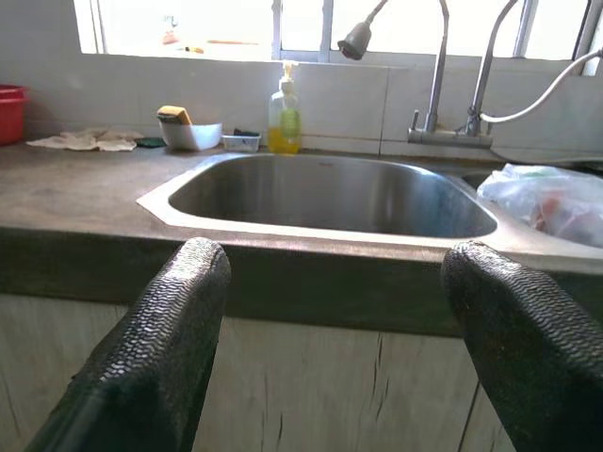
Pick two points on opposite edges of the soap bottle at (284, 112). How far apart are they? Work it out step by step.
True size ≈ 18.7 cm
Opposite edges: (284, 62), (284, 153)
Apparent size = 153 − 62 = 91 px
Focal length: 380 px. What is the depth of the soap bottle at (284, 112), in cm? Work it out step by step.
Distance = focal length × true size / apparent size = 380 × 18.7 / 91 = 78.1 cm
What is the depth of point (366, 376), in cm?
42.0
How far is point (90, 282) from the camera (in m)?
0.39
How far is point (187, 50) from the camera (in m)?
1.00
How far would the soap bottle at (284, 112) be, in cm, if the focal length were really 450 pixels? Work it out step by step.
Distance = focal length × true size / apparent size = 450 × 18.7 / 91 = 92.5 cm
